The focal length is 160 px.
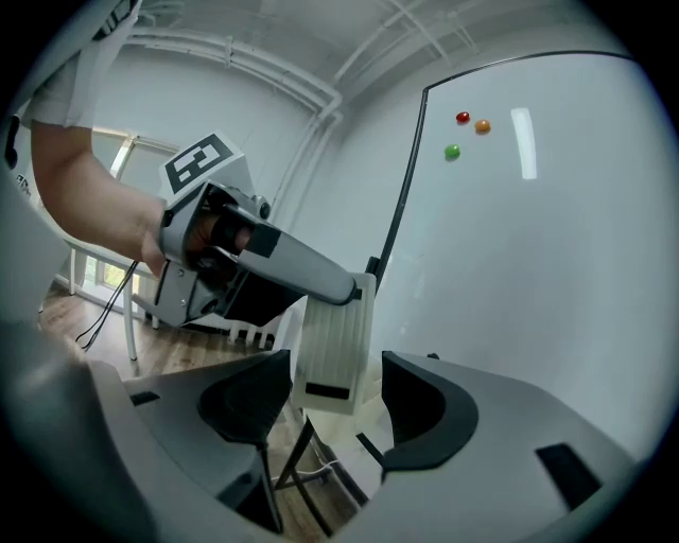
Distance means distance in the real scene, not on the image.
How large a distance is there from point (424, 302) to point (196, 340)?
6.314ft

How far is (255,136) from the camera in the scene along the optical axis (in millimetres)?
1267

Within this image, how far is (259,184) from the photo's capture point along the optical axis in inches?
55.97

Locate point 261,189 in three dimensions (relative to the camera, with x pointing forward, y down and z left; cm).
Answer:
(144.6, -85.1, 78.1)

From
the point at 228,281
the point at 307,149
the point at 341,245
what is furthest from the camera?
the point at 307,149

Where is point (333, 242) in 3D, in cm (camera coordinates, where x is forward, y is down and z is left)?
(127.2, -24.2, 3.6)

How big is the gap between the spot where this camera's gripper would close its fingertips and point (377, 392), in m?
0.137

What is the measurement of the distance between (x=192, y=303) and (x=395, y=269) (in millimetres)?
281

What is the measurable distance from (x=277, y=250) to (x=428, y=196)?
0.277 meters

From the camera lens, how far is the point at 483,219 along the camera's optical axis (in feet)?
0.555

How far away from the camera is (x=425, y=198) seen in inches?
9.96

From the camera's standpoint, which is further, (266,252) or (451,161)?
(451,161)

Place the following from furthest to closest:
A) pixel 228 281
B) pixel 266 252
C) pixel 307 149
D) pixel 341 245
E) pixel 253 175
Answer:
pixel 307 149 > pixel 253 175 > pixel 341 245 > pixel 228 281 > pixel 266 252

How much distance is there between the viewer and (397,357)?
60mm

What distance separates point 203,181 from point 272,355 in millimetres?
140

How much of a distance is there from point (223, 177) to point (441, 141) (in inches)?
15.08

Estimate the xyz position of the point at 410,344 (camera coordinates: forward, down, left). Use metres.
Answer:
(0.216, 0.106, -0.107)

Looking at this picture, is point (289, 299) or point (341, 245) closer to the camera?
point (289, 299)

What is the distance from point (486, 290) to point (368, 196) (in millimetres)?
1075

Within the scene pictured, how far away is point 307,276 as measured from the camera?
0.111 metres

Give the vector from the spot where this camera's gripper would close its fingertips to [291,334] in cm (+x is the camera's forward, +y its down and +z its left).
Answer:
(132.4, 53.3, 43.4)

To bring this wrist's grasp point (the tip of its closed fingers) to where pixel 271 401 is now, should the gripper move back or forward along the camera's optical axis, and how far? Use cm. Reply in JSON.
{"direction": "back", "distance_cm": 5.1}

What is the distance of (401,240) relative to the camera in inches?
10.99

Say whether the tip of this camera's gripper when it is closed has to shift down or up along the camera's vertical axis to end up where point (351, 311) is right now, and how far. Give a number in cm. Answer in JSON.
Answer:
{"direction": "up", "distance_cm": 2.3}

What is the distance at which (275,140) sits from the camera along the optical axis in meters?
1.379

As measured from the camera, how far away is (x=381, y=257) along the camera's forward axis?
306 mm
